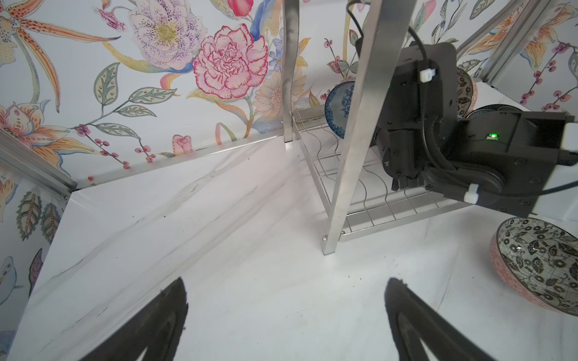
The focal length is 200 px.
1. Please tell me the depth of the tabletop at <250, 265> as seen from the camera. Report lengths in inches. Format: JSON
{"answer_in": 13.3}
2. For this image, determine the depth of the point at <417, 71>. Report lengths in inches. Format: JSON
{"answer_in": 7.1}
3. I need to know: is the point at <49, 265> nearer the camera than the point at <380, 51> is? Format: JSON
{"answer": false}
